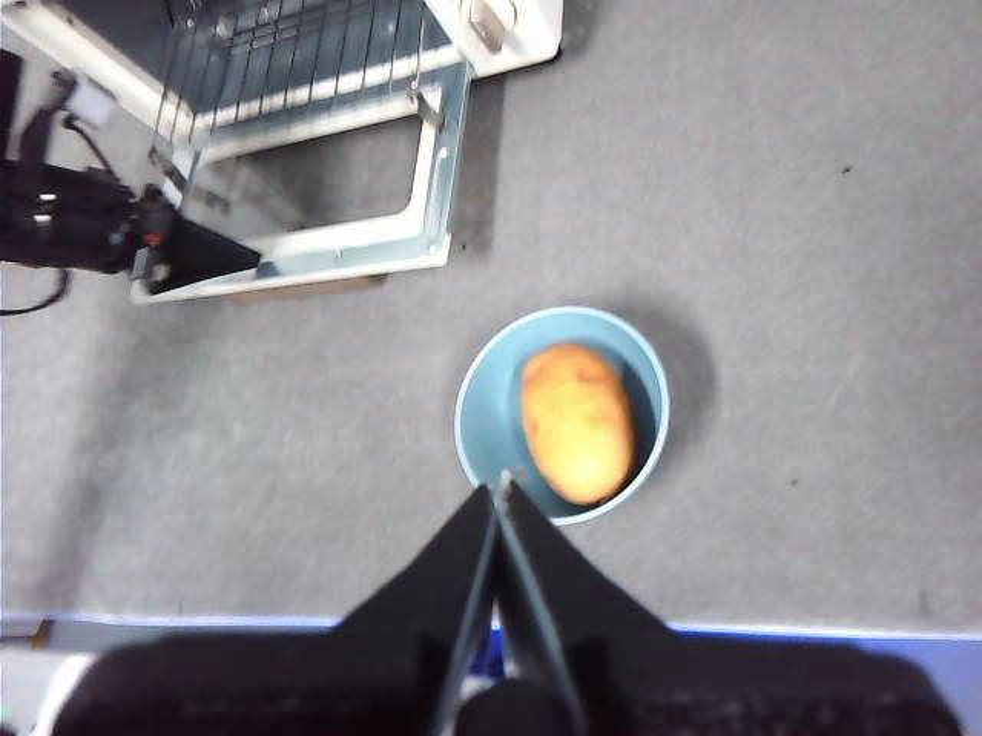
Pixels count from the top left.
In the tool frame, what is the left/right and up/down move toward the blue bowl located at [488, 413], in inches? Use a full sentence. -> The alignment correction needed for the blue bowl located at [488, 413] in the tool frame is 0.3 inches left and 4.0 inches down.
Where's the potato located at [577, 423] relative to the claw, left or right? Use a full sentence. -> With the gripper as reference, the potato located at [577, 423] sits to the right.
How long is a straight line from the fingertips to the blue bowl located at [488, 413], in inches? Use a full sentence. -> The distance from the fingertips to the blue bowl located at [488, 413] is 10.9 inches.
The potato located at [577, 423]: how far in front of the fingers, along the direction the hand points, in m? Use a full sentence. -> Looking down the gripper's axis, the fingertips are behind the potato located at [577, 423] by 0.205 meters.
